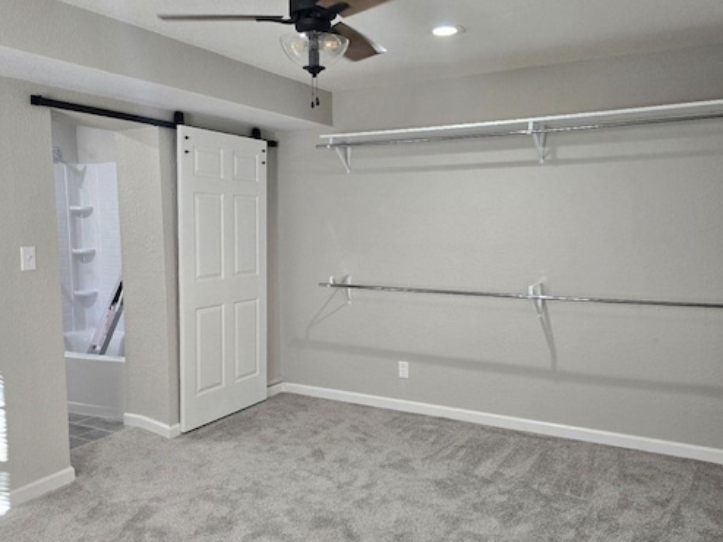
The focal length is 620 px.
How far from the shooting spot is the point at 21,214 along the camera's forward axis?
9.90 feet

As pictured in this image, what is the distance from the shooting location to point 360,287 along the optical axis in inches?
177

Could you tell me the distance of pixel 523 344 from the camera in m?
4.02

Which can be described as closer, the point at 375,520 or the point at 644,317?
the point at 375,520

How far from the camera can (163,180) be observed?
3836mm

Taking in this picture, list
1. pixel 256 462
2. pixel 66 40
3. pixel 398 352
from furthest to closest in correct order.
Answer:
pixel 398 352 → pixel 256 462 → pixel 66 40

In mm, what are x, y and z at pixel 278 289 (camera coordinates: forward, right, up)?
(4909, -653, -146)

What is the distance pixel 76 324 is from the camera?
5.58 metres

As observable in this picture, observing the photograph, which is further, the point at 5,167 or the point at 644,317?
the point at 644,317

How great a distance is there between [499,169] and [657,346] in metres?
1.42

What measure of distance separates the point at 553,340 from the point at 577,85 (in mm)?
1543

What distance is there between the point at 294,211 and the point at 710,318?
2.87 metres

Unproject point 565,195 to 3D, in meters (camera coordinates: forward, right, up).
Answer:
(3.82, 1.24, 0.46)

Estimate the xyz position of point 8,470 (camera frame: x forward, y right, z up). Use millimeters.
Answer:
(2981, -1716, -970)

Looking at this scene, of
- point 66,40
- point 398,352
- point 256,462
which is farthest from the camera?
point 398,352

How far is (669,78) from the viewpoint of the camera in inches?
138

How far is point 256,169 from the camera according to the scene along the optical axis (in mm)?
4474

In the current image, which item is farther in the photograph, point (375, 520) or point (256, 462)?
point (256, 462)

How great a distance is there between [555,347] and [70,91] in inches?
124

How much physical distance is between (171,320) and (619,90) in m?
3.03

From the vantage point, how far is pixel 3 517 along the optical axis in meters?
2.87

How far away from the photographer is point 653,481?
3267 millimetres

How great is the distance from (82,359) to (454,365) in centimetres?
261
